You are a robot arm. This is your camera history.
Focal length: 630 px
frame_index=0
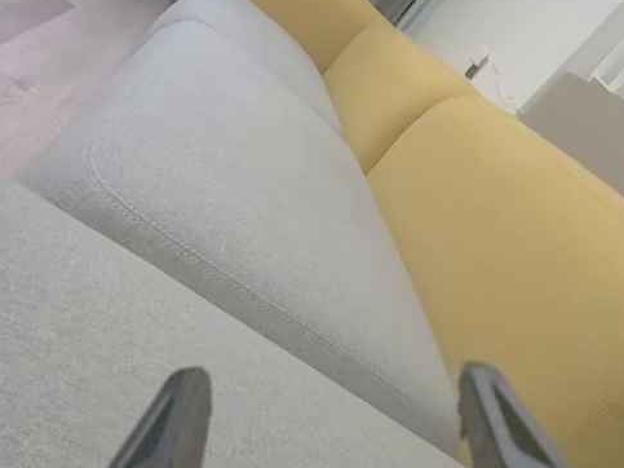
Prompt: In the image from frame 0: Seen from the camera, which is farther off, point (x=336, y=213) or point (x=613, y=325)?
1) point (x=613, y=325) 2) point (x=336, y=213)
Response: 2

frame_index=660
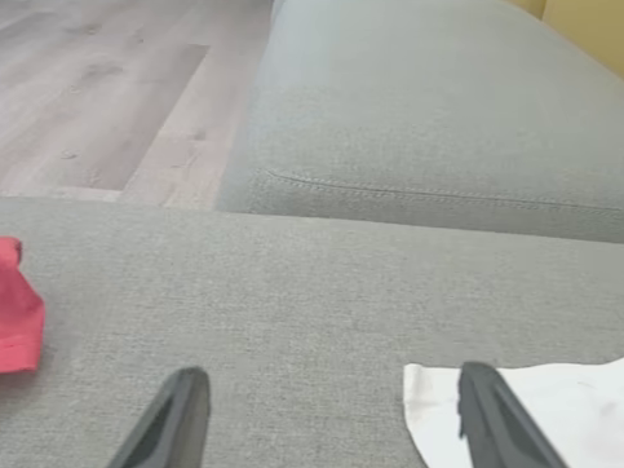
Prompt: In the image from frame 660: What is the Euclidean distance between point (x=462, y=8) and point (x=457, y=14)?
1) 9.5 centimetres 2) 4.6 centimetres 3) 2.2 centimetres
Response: 1

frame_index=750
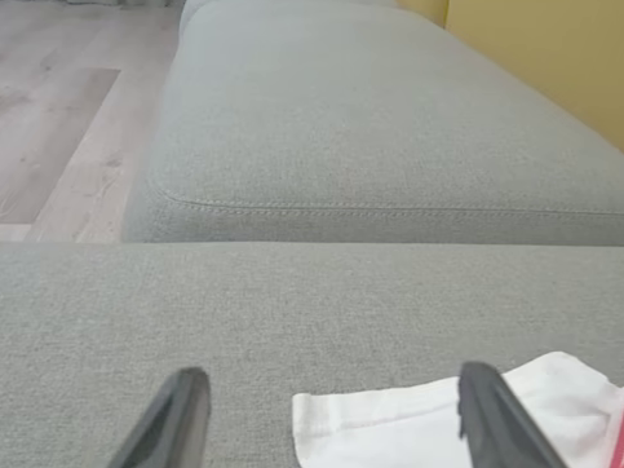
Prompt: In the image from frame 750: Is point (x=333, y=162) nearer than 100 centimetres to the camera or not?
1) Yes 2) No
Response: 1

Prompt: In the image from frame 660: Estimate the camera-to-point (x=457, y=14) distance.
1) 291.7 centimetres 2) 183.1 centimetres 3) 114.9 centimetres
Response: 3

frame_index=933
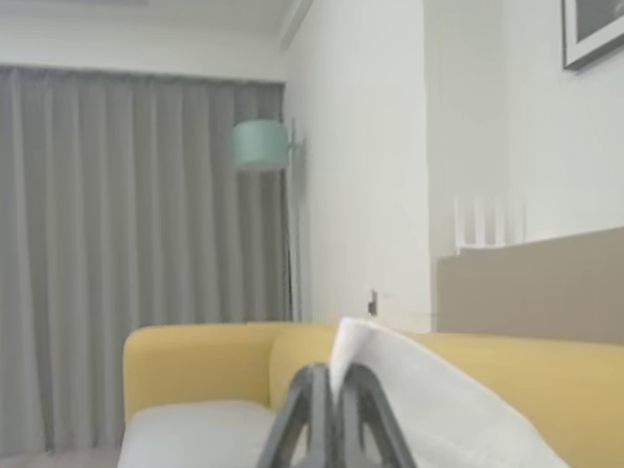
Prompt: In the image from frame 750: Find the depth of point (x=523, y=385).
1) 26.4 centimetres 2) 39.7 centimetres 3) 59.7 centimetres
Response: 1

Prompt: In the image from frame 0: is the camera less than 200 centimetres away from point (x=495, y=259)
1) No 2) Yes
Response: 2

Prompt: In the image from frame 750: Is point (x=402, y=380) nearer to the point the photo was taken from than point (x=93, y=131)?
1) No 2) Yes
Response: 2

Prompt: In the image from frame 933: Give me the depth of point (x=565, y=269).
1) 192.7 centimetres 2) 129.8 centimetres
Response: 2

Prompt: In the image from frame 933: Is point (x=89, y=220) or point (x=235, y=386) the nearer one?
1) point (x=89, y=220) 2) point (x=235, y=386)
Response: 2

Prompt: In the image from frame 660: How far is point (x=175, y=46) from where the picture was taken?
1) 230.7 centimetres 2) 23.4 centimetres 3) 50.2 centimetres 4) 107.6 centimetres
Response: 1

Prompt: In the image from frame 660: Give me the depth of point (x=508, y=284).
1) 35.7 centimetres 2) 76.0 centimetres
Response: 1

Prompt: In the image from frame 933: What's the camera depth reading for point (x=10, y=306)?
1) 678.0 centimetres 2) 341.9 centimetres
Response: 2

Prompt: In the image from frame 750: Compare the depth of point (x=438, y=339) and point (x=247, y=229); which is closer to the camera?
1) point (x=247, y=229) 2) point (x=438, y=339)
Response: 2

